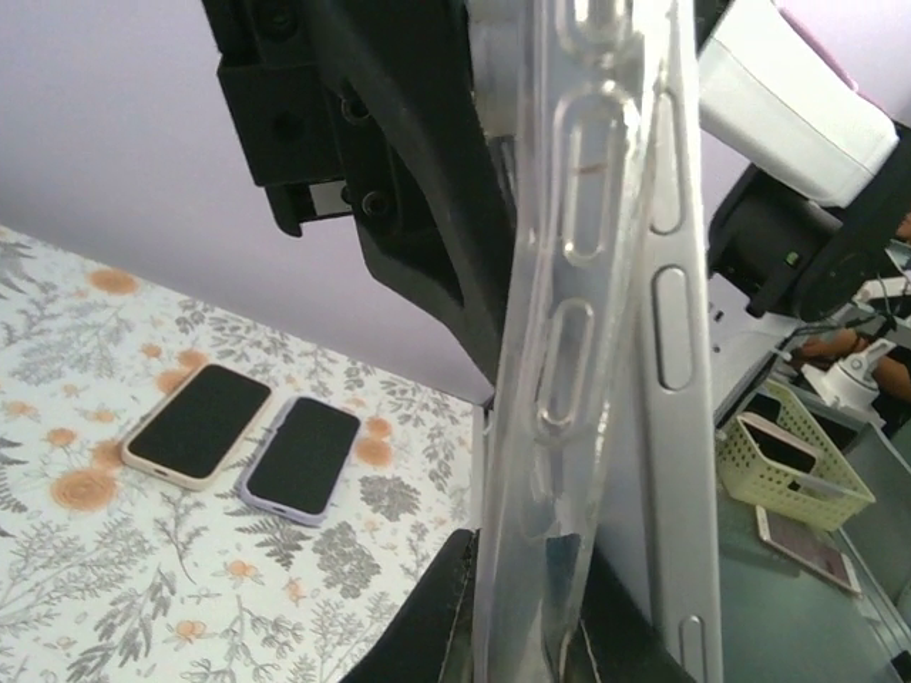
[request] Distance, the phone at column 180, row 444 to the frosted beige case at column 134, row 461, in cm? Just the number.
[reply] 3.7
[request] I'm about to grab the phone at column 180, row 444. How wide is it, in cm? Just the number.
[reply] 7.7
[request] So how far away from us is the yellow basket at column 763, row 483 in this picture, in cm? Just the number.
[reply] 85.7
